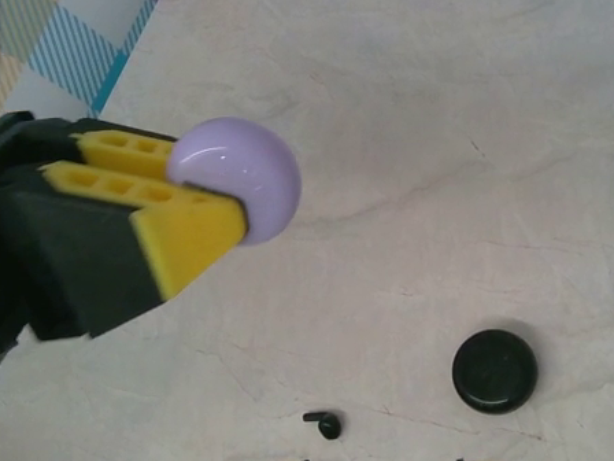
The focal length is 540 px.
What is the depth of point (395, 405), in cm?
34.8
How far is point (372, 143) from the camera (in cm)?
42.7
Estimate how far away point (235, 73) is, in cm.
54.9
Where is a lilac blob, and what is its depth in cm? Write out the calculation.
Position in the image: (229, 155)
Edges: (191, 129), (292, 217)
Span in pixels = sqrt((292 - 191)**2 + (217 - 129)**2) = 134 px
True span ~ 4.6 cm
Depth = focal length * true span / span in pixels = 540 * 4.6 / 134 = 18.5 cm
